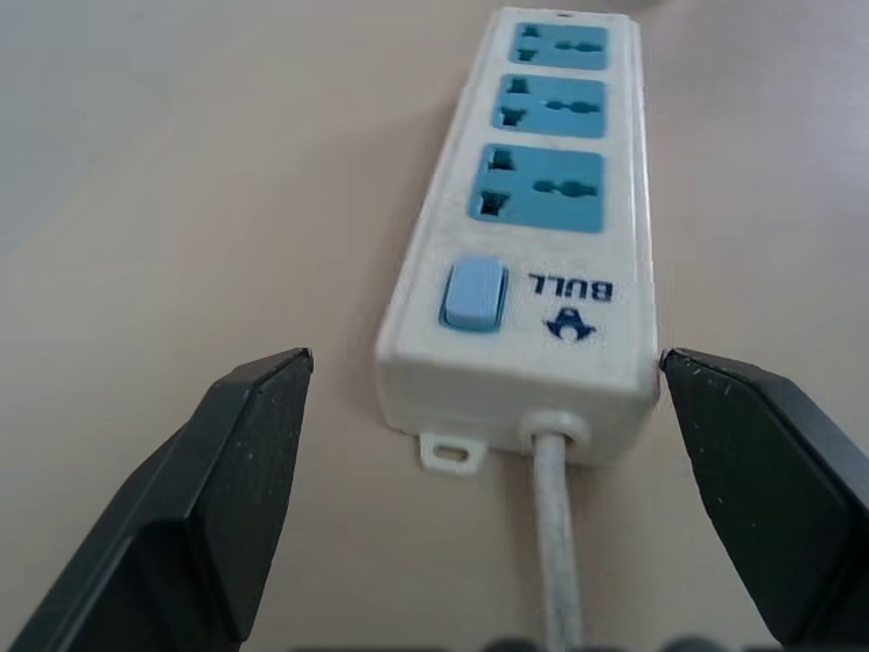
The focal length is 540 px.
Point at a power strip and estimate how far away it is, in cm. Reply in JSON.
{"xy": [518, 332], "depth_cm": 10.9}
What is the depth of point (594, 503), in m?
0.125
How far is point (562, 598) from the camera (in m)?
0.098
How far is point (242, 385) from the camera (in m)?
0.077
